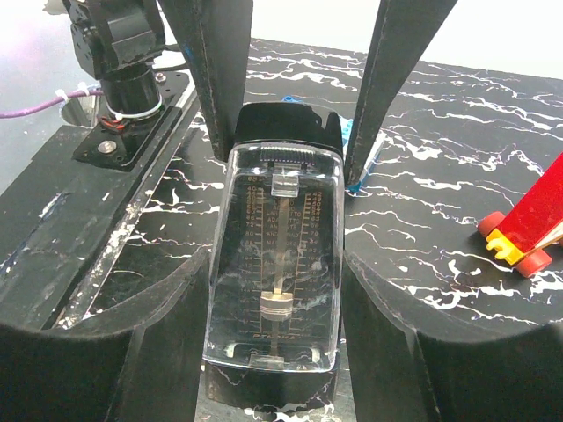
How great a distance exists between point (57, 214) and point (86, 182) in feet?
0.15

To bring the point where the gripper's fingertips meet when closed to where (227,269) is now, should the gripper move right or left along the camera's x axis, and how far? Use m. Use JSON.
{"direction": "left", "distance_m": 0.018}

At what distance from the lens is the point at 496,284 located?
0.31 m

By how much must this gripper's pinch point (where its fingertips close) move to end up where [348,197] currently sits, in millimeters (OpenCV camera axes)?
(73, -38, 219)

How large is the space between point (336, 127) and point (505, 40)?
620 mm

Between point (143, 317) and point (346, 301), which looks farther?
point (346, 301)

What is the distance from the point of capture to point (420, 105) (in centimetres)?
48.5

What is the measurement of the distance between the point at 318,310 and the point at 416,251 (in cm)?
22.7

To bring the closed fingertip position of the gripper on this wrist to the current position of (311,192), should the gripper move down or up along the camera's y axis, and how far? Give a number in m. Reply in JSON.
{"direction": "up", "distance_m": 0.027}

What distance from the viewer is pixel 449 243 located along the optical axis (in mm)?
336

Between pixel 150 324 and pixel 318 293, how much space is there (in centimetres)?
7.1

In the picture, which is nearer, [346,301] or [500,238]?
[346,301]

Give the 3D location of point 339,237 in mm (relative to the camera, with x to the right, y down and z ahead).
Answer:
(20, 8, 119)

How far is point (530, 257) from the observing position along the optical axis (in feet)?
0.99

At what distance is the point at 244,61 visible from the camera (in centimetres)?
14.1

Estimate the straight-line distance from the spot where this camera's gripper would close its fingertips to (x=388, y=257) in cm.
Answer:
20.3

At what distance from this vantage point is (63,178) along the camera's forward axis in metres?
0.37

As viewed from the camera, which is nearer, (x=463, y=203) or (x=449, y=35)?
(x=463, y=203)

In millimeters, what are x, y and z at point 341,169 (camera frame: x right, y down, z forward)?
(20, -15, 114)

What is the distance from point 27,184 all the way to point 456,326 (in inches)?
16.59

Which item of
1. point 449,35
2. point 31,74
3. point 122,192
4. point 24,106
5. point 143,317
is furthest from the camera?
point 449,35

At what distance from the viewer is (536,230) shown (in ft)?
0.93

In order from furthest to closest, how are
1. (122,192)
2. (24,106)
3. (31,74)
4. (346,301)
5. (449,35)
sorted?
(449,35), (31,74), (24,106), (122,192), (346,301)

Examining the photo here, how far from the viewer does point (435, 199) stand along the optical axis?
14.70 inches

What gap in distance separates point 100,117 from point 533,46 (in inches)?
26.49

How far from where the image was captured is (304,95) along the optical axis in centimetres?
48.6

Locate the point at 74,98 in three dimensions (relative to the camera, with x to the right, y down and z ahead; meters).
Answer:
(-0.277, -0.154, 0.456)
